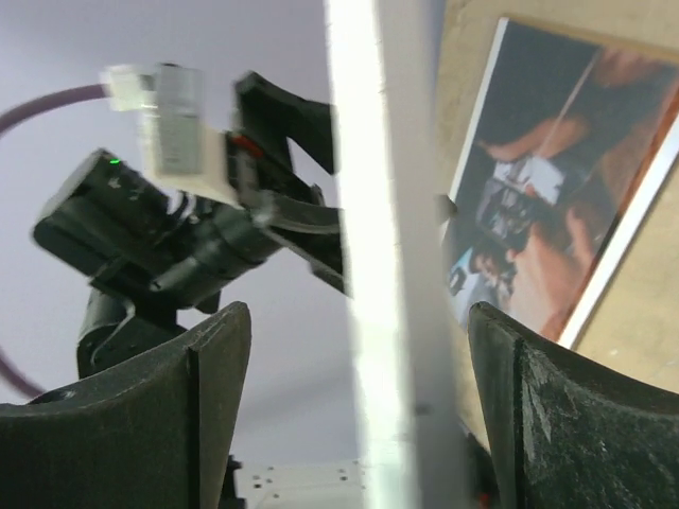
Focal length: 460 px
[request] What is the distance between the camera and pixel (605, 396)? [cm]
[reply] 7.0
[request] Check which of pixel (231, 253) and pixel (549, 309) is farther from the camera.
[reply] pixel (549, 309)
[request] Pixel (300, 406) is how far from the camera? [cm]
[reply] 87.1
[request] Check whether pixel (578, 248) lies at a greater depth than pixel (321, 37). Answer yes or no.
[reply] No.
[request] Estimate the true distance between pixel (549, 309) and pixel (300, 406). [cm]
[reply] 53.6
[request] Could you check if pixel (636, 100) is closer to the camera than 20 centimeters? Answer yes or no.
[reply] No.
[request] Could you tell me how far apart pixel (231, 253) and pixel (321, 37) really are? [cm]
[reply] 50.9
